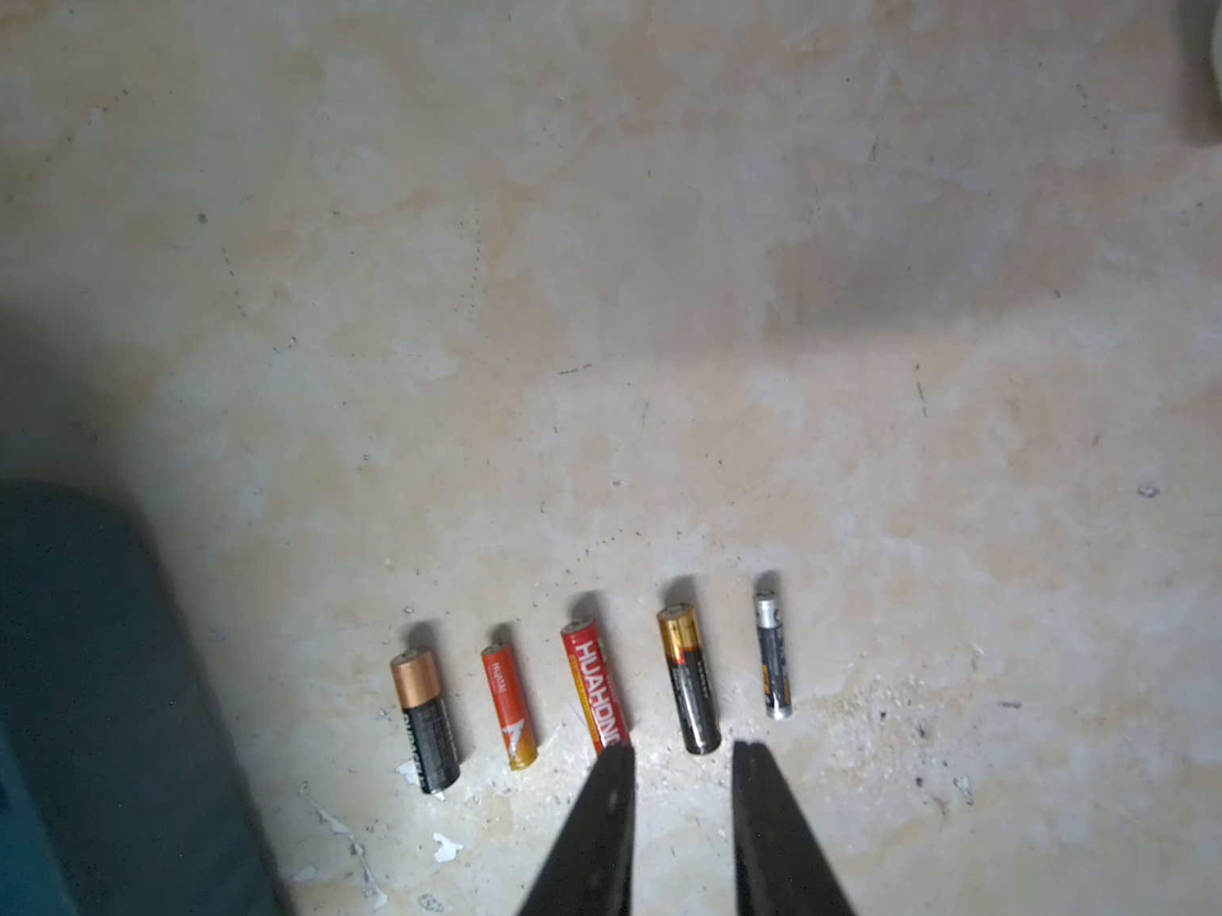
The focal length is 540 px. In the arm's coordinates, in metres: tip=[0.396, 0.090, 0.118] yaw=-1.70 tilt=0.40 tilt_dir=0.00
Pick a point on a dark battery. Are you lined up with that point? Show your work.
Dark battery: pixel (678, 617)
Where the gripper would land: (685, 608)
Offset right in the picture ≈ -0.003 m
Offset up in the picture ≈ -0.002 m
Picture right, in the arm's axes = (cos(yaw), sin(yaw)) = (cos(-1.70), sin(-1.70)) = (-0.129, -0.992)
Picture up, in the arm's axes = (-sin(yaw), cos(yaw)) = (0.992, -0.129)
Move = offset right × picture right + offset up × picture up = -0.003 × (-0.129, -0.992) + (-0.002) × (0.992, -0.129) = (-0.002, 0.003) m
Target = tip + move = (0.396, 0.090) + (-0.002, 0.003) = (0.394, 0.093) m
Length of the move = √((-0.002)² + 0.003²) = 0.004 m
Lined up (within 0.02 m)? 0.004 < 0.02, so yes
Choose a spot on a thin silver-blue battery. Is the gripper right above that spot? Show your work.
Thin silver-blue battery: pixel (768, 607)
Where the gripper would land: (685, 608)
Offset right in the picture ≈ 0.029 m
Offset up in the picture ≈ 0.001 m
Picture right, in the arm's axes = (cos(yaw), sin(yaw)) = (cos(-1.70), sin(-1.70)) = (-0.129, -0.992)
Picture up, in the arm's axes = (-sin(yaw), cos(yaw)) = (0.992, -0.129)
Move = offset right × picture right + offset up × picture up = 0.029 × (-0.129, -0.992) + 0.001 × (0.992, -0.129) = (-0.003, -0.029) m
Target = tip + move = (0.396, 0.090) + (-0.003, -0.029) = (0.393, 0.061) m
Length of the move = √((-0.003)² + (-0.029)²) = 0.029 m
Lined up (within 0.02 m)? 0.029 ≥ 0.02, so no
